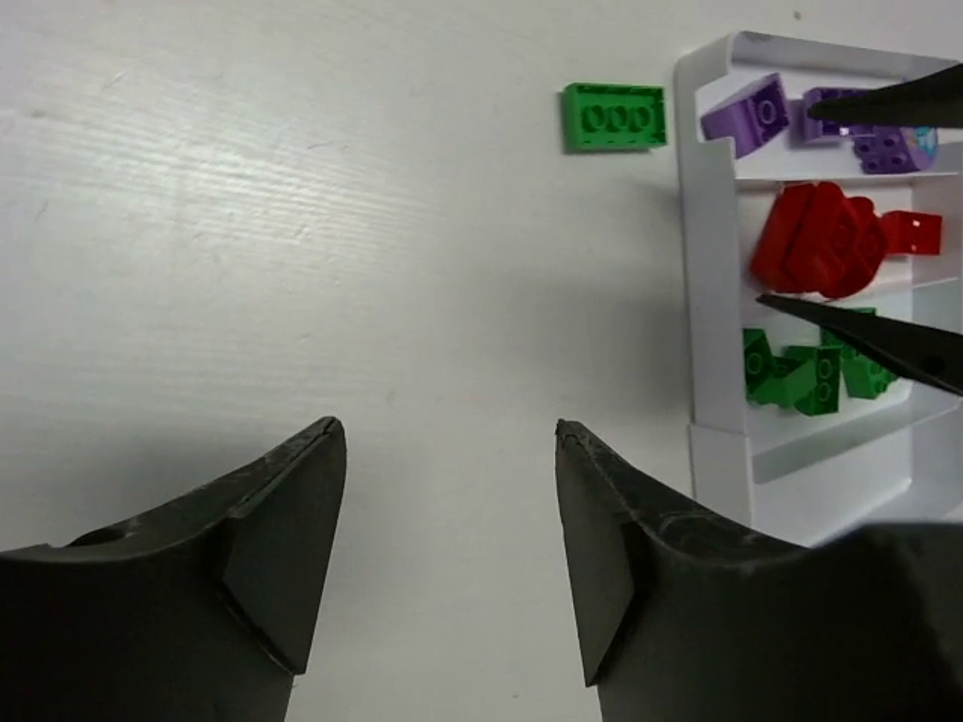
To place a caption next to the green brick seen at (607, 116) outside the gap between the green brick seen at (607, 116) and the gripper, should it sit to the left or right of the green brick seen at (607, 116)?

right

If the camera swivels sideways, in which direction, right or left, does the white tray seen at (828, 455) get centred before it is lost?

right

